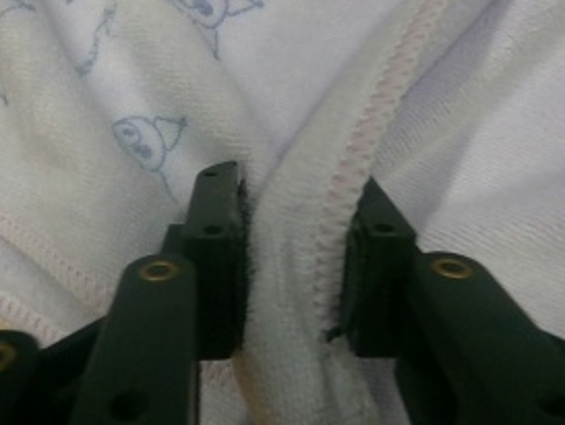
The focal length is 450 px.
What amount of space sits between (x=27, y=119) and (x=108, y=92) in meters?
0.022

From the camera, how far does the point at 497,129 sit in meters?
0.117

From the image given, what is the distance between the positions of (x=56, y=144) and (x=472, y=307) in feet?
0.325

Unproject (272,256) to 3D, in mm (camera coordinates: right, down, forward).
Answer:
(-2, 9, 94)

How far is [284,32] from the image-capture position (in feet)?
0.427

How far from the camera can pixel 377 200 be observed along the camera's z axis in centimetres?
9.1

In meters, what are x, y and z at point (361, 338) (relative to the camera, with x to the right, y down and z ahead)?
(0.014, 0.023, 0.083)

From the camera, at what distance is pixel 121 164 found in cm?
11.0

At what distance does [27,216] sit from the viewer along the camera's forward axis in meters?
0.104

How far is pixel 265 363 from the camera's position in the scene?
87 millimetres

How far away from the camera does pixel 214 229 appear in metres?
0.081

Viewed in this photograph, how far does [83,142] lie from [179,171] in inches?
0.98

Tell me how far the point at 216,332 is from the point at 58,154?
6.3 cm

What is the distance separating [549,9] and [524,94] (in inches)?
1.25

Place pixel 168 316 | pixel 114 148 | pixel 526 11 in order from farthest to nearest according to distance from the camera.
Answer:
1. pixel 526 11
2. pixel 114 148
3. pixel 168 316

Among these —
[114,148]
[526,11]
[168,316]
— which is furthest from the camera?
[526,11]

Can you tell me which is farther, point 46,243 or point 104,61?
point 104,61

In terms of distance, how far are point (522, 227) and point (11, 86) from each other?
0.440 feet

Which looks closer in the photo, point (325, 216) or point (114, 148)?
point (325, 216)

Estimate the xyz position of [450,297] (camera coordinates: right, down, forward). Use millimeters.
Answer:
(25, 13, 69)

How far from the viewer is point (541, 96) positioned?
0.124 m

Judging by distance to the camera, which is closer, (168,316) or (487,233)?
(168,316)

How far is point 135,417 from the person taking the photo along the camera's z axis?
51 millimetres
